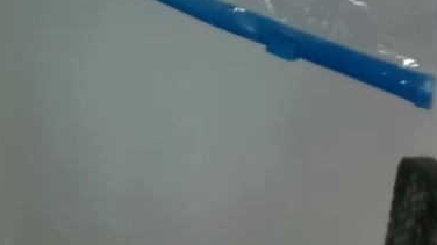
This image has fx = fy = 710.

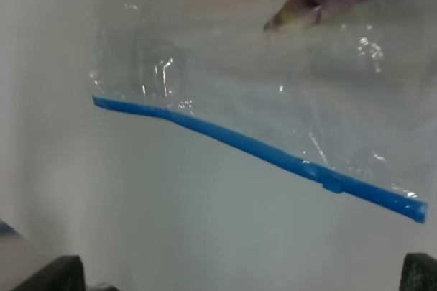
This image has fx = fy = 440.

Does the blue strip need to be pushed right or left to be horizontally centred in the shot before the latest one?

Left

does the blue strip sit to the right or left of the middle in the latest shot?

Right

